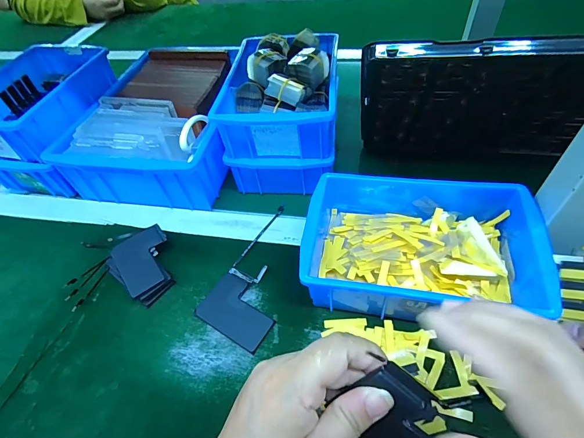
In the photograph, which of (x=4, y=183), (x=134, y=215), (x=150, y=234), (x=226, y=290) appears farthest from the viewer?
(x=4, y=183)

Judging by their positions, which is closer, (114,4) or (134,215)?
(134,215)

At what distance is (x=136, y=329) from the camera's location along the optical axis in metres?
0.33

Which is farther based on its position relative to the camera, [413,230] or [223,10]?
[223,10]

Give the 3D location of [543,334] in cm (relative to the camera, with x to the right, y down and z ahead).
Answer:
(10.3, 4.8, 13.8)

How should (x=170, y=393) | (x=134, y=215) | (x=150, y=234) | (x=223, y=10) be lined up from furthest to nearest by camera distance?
(x=223, y=10) → (x=134, y=215) → (x=150, y=234) → (x=170, y=393)

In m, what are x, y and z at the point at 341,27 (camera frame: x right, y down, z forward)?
(0.115, -0.448, 0.781)

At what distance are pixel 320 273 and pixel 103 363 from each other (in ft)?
0.73

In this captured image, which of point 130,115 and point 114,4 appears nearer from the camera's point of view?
point 130,115

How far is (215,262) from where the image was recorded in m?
0.38

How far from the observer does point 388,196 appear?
0.38m

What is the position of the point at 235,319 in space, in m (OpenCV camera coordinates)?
(-0.056, 0.098, 0.328)

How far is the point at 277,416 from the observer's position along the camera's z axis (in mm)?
154

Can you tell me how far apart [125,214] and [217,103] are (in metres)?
0.20

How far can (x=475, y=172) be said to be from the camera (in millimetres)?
469

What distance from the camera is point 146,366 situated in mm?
307

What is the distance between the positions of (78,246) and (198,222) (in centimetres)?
14.8

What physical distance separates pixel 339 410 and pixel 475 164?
41.0cm

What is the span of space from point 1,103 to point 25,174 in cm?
11.7

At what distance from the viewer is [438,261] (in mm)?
316

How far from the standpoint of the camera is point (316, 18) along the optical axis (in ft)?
2.58

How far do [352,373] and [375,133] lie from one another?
334 millimetres

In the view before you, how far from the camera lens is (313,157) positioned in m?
0.38
